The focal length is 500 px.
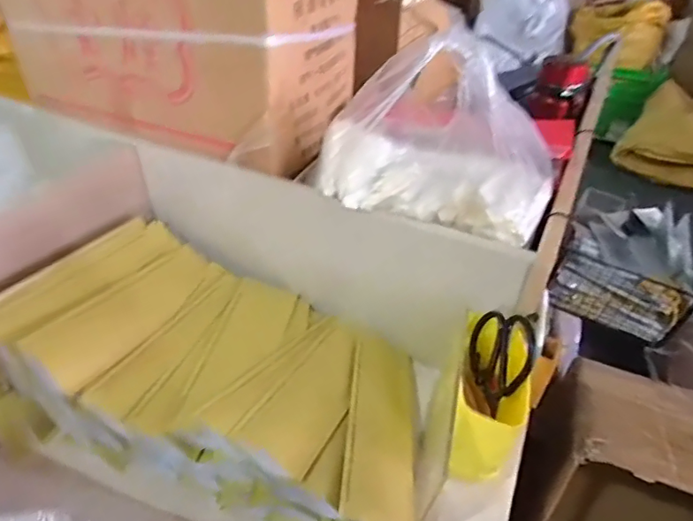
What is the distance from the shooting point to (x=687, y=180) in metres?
2.25

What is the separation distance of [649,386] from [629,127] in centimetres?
178.0

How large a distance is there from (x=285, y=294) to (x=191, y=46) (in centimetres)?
32.5

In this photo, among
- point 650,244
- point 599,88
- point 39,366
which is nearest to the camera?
point 39,366

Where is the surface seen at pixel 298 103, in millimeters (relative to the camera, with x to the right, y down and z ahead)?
(-63, -200, 642)

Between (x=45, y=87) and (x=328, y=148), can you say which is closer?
(x=328, y=148)

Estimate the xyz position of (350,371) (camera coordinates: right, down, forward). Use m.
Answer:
(0.003, 0.125, 0.567)

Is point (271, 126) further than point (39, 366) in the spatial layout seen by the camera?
Yes

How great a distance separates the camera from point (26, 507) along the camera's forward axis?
44.5cm

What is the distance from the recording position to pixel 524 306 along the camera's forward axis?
0.56m

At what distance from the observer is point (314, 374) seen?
559 mm

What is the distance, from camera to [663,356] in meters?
0.96

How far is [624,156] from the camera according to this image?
6.957ft

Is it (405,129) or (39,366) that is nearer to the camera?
(39,366)

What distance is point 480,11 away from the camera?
86.36 inches

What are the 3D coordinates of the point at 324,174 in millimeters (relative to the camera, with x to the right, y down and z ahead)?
(-27, -100, 593)

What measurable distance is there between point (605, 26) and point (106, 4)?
223.1 cm

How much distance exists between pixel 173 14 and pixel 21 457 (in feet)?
1.71

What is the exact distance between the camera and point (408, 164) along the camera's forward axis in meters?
0.55

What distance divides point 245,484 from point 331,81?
19.82 inches

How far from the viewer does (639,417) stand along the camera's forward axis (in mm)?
705

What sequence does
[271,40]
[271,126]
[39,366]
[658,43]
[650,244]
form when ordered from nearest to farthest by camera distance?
[39,366] → [271,40] → [271,126] → [650,244] → [658,43]

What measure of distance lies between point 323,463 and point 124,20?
1.847 ft
